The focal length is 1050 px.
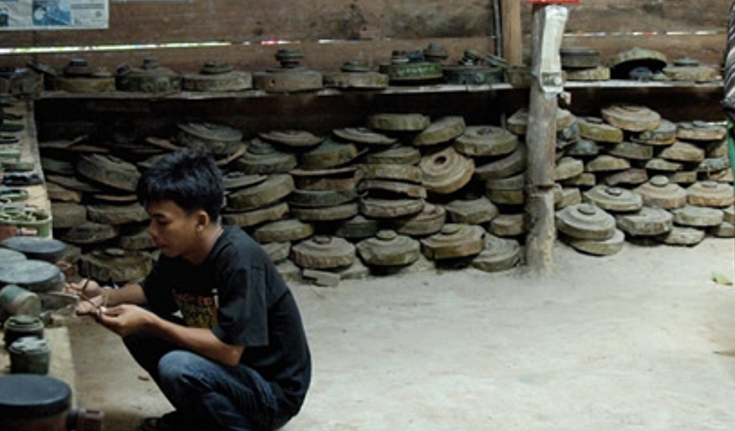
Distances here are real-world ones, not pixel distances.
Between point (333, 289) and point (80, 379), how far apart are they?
2035mm

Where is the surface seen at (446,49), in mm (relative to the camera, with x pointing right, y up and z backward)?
(549, 1147, -7206)

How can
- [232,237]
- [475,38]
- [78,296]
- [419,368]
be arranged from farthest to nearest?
[475,38], [419,368], [232,237], [78,296]

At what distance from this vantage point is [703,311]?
19.5 ft

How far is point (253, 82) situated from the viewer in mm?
6551

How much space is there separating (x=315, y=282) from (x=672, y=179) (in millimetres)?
2860

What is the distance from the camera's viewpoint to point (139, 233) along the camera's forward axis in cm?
634

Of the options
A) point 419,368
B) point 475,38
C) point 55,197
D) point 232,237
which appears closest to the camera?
point 232,237

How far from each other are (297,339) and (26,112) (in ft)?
9.24

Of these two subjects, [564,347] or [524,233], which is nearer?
[564,347]

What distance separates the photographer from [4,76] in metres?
5.97

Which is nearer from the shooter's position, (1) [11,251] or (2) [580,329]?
(1) [11,251]

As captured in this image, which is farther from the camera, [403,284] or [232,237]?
[403,284]

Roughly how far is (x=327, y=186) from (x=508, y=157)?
1.25 m

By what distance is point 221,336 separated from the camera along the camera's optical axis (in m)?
3.42

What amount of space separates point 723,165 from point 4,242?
587 centimetres

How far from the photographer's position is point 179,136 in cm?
658

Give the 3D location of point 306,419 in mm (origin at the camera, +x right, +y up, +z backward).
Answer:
(-253, -841, -4342)

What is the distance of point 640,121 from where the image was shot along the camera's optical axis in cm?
734

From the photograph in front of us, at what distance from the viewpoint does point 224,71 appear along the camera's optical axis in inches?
253

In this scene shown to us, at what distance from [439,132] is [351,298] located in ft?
4.44

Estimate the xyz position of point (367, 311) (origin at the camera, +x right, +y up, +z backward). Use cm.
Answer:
(0, -55, -603)

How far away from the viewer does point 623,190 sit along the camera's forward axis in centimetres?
743
